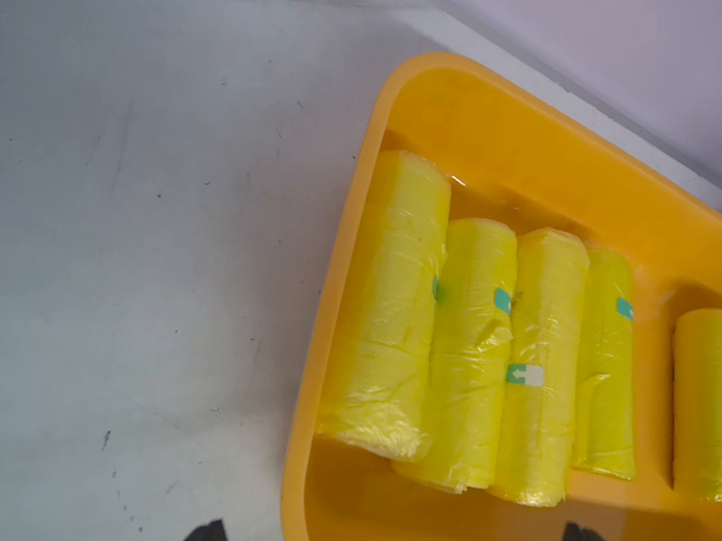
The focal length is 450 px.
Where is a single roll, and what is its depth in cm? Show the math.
Location: (713, 403)
Endpoints: (719, 309), (719, 501)
Span in the image = 501 − 309 = 192 px
Actual span ≈ 12.6 cm
Distance from the camera = focal length × actual span / span in the image = 450 × 12.6 / 192 = 29.5 cm
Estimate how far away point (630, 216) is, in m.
0.31
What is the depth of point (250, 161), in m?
0.24
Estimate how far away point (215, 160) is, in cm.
23.3
